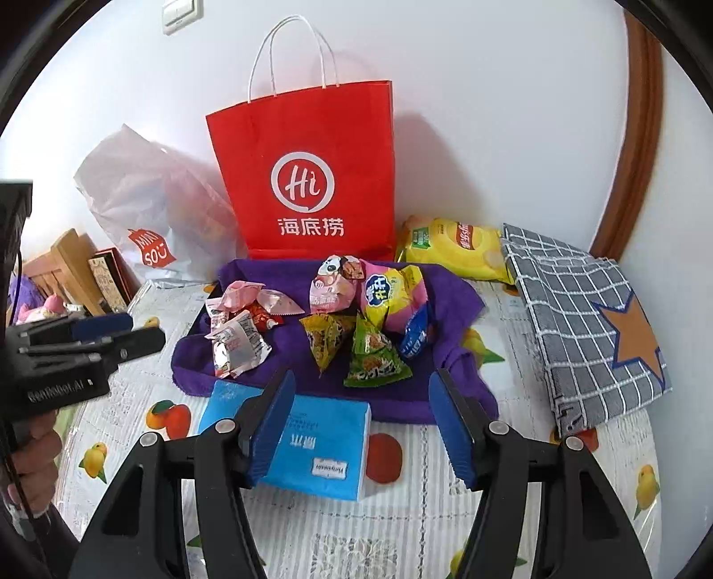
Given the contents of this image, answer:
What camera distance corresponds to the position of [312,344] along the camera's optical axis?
292 mm

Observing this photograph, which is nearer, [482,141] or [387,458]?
[387,458]

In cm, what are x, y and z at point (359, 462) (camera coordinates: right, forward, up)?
(-0.2, 18.6, -12.3)

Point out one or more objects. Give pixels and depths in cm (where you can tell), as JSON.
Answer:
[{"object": "purple towel", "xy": [401, 397]}, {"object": "blue tissue pack", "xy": [312, 450], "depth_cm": 19.1}, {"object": "red paper bag", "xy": [308, 178], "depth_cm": 30.5}]

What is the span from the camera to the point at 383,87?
0.691 ft

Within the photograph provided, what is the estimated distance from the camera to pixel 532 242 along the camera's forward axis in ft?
1.354

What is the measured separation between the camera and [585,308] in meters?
0.318

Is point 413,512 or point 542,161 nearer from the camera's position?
point 413,512

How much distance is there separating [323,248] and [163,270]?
299mm

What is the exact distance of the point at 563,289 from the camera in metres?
0.348

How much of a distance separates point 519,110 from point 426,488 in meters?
0.520

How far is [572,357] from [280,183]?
425mm

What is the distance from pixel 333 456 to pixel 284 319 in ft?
0.696

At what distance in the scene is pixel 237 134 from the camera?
10.29 inches

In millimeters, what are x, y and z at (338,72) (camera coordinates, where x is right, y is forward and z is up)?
(-35, 296, 339)

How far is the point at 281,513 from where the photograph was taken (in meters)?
0.197

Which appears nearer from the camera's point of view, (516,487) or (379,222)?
(516,487)

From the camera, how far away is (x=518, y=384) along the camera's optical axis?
0.272m
